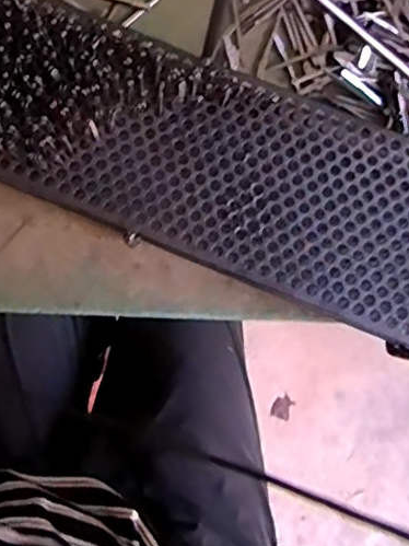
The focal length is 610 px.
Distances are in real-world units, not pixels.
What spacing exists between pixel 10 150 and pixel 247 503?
340mm

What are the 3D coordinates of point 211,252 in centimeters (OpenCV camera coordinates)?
(0.5, -1.7, 43.8)

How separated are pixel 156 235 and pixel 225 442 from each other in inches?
7.85

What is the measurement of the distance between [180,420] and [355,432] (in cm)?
63.0

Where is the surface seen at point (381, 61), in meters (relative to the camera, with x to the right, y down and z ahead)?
(0.147, -0.175, 0.490)

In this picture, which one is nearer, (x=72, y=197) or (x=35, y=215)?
(x=72, y=197)

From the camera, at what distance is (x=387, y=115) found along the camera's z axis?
508 millimetres

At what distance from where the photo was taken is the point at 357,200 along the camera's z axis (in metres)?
0.452

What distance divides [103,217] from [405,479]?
2.823 ft

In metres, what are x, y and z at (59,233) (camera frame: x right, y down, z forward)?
(-0.117, -0.033, 0.490)

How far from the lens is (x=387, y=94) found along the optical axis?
0.505m

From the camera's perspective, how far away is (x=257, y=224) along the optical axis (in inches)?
17.51

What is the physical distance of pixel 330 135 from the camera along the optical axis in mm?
450

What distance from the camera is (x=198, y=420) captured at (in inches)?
21.31

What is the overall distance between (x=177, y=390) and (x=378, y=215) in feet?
0.724

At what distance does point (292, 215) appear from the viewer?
0.446 m

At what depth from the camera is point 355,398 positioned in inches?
42.81

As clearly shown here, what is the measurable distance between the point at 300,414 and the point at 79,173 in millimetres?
770

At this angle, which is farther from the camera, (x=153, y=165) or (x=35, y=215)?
(x=35, y=215)

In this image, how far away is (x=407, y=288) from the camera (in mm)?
452
